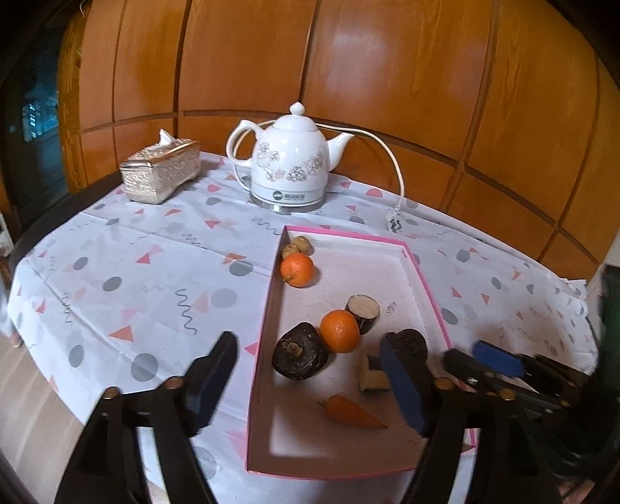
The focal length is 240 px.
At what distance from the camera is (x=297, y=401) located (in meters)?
0.178

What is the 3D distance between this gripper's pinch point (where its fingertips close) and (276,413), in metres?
0.092

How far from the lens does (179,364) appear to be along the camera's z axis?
185 mm

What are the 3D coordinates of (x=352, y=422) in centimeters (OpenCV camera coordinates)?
(3.6, 12.0, 15.8)

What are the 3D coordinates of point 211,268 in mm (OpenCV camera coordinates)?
(-123, -2, 289)

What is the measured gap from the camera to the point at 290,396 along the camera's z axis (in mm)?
181

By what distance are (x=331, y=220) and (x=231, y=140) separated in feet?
0.781

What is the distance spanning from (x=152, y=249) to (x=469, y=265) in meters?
0.557

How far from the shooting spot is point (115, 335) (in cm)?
18.5

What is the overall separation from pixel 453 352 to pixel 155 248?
1.255 ft

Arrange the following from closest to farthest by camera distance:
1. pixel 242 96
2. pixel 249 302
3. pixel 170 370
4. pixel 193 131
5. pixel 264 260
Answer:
1. pixel 170 370
2. pixel 249 302
3. pixel 264 260
4. pixel 242 96
5. pixel 193 131

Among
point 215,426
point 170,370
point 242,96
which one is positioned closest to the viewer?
point 215,426

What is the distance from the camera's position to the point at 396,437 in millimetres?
157

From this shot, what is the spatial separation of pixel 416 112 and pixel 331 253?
369 millimetres

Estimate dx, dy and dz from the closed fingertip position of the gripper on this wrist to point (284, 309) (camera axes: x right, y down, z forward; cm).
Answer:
(-2.5, 0.8, 12.2)

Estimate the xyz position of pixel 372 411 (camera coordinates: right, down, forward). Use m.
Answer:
(0.057, 0.124, 0.177)

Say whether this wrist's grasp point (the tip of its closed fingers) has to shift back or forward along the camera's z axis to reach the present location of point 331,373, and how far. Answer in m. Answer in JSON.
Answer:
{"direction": "forward", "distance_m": 0.072}

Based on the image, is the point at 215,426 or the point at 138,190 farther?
the point at 138,190

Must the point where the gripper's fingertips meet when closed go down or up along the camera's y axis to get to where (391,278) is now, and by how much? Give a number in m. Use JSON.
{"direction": "up", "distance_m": 0.023}

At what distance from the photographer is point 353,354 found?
0.724ft

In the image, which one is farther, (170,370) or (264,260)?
(264,260)

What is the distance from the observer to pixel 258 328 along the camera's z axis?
234 millimetres

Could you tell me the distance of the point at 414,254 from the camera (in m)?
0.371

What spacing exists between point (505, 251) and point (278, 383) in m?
0.642

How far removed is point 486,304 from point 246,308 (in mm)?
378

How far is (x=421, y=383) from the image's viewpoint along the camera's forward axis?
7.2 centimetres

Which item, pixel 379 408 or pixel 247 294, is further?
pixel 247 294
